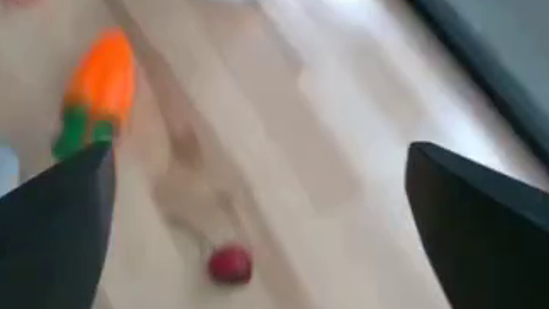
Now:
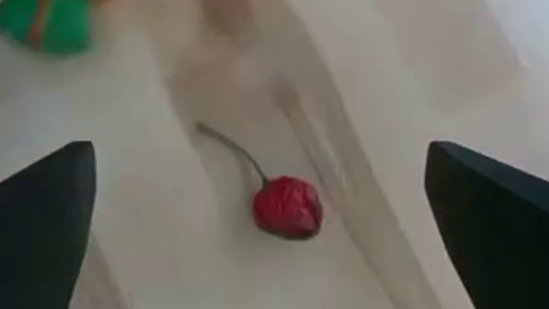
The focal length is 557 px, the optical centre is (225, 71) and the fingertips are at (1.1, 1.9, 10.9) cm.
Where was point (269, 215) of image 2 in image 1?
[219, 268]
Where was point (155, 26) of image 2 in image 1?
[143, 159]
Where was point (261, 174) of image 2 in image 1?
[212, 245]
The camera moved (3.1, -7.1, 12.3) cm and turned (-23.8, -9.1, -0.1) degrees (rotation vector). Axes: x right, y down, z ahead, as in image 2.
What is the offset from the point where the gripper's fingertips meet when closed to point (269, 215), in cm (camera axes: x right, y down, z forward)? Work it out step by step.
Same point in image 1: (219, 268)
Lens distortion: small
With the camera's turn undone = (219, 268) rotated by (23.8, 9.1, 0.1) degrees = (307, 29)
Shift in y = 29 - 215 = -186 px
Pixels from centre = 29 - 71 = -42 px
Depth = (focal length * move down - pixels from centre * move ahead) / shift = (557 * (-7.1) - (-42) * 12.3) / (-186) = (-3954.7 - (-516.6)) / (-186) = -3438.1 / (-186) = 18.5 cm
Right of the camera = (x - centre x) * depth / focal length = (269 - 225) * 18.5 / 557 = 1.5 cm
Down from the camera = (y - centre y) * depth / focal length = (215 - 71) * 18.5 / 557 = 4.8 cm
From the fingertips = (right, down, depth) - fingertips = (1.5, 4.8, 18.5) - (1.1, 1.9, 10.9) = (0.4, 2.9, 7.6) cm
Between the fingers? no
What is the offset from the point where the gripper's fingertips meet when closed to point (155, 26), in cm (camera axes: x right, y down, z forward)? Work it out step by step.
Same point in image 1: (143, 159)
Lens distortion: small
With the camera's turn undone = (143, 159) rotated by (23.8, 9.1, 0.1) degrees = (233, -77)
Shift in y = -77 - 26 = -103 px
Pixels from centre = -77 - 71 = -148 px
Depth = (focal length * move down - pixels from centre * move ahead) / shift = (557 * (-7.1) - (-148) * 12.3) / (-103) = (-3954.7 - (-1820.4)) / (-103) = -2134.3 / (-103) = 20.7 cm
Right of the camera = (x - centre x) * depth / focal length = (155 - 225) * 20.7 / 557 = -2.6 cm
Down from the camera = (y - centre y) * depth / focal length = (26 - 71) * 20.7 / 557 = -1.7 cm
From the fingertips = (right, down, depth) - fingertips = (-2.6, -1.7, 20.7) - (1.1, 1.9, 10.9) = (-3.7, -3.6, 9.8) cm
Between the fingers? no
